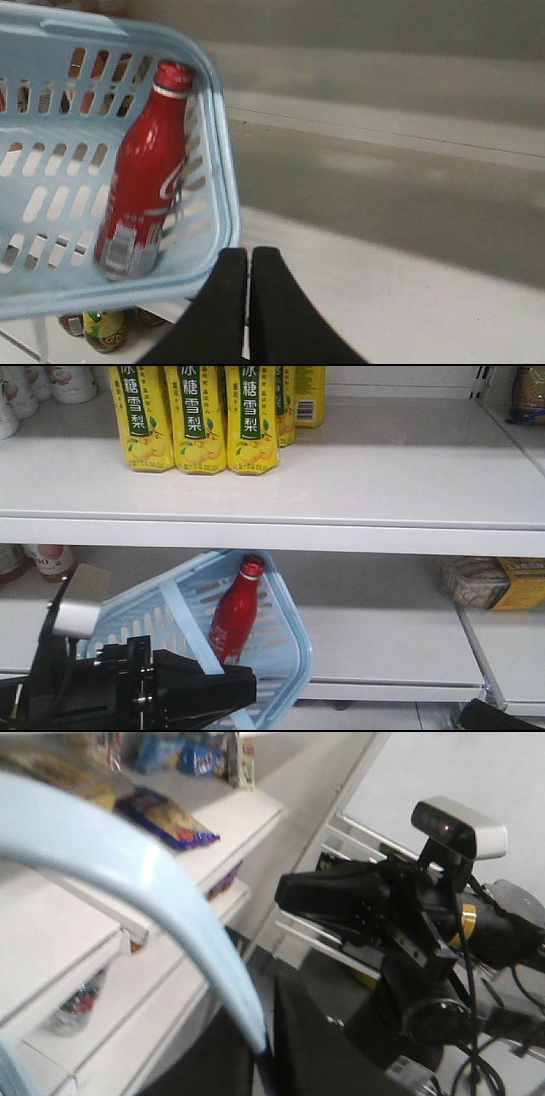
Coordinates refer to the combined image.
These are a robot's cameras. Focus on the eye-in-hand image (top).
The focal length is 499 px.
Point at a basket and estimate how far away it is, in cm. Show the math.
Pixel: (222, 169)
Opposite edges: (84, 13), (84, 312)
Size in the image = 312 - 13 = 299 px
Physical size: about 18.9 cm
Distance from the camera = focal length * physical size / size in the image = 499 * 18.9 / 299 = 31.5 cm
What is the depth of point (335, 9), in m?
0.633
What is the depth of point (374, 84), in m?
0.646
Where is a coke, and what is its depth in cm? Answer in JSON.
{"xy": [143, 180], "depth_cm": 38.8}
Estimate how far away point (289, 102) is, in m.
0.737
